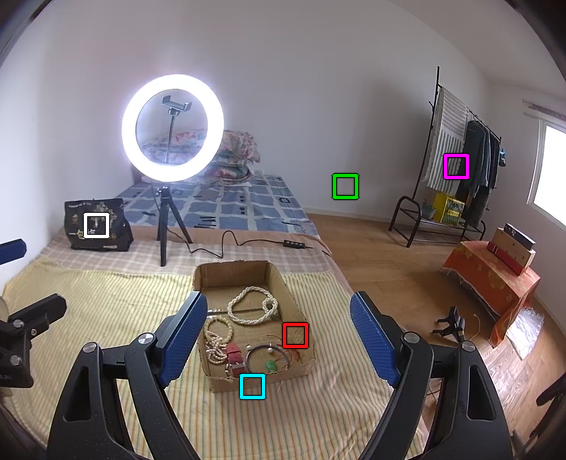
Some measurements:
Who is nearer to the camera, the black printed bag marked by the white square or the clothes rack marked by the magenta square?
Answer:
the black printed bag
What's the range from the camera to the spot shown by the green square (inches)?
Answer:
74.3 inches
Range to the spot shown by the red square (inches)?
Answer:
14.2 inches
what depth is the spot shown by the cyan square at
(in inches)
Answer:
10.6 inches
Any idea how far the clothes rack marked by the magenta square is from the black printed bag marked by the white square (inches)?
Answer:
99.4 inches
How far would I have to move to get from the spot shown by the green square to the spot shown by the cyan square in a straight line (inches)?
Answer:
73.5 inches
